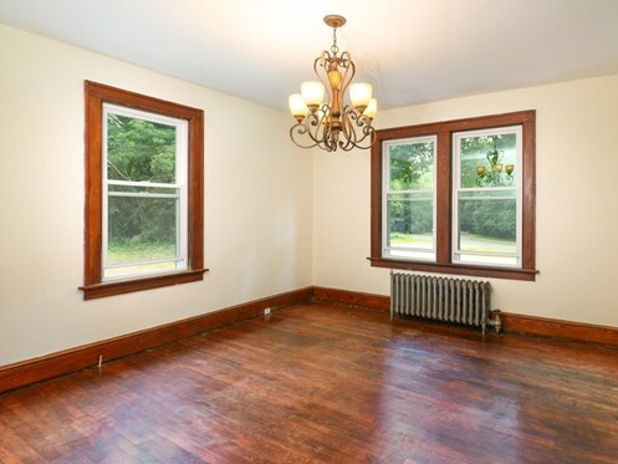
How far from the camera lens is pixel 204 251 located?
4.48 m

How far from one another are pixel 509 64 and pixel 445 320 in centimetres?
276

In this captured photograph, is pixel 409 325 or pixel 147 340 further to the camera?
pixel 409 325

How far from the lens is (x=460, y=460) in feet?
6.89

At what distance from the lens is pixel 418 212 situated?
514 centimetres

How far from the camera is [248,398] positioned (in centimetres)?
289

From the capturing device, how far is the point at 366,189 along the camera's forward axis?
5.45 m

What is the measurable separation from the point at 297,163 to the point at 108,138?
8.47 ft

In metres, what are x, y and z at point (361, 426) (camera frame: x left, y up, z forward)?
(-0.33, -1.20, 2.48)

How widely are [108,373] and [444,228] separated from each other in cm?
380

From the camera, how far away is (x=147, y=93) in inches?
154

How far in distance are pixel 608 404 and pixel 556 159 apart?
8.12ft

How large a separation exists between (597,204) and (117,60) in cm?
477

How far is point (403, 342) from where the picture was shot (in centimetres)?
406

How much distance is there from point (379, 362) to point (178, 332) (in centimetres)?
209

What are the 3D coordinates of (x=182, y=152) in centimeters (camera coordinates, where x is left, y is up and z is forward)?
(134, 84, 432)

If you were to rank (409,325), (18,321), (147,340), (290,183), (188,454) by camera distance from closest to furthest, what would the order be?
(188,454) < (18,321) < (147,340) < (409,325) < (290,183)

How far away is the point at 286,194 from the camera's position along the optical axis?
218 inches

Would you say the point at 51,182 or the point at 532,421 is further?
the point at 51,182

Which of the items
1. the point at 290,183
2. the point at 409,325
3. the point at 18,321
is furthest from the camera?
the point at 290,183

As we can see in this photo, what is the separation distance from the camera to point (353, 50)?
3316 mm

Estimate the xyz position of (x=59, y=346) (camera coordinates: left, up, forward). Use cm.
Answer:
(202, -93, 335)
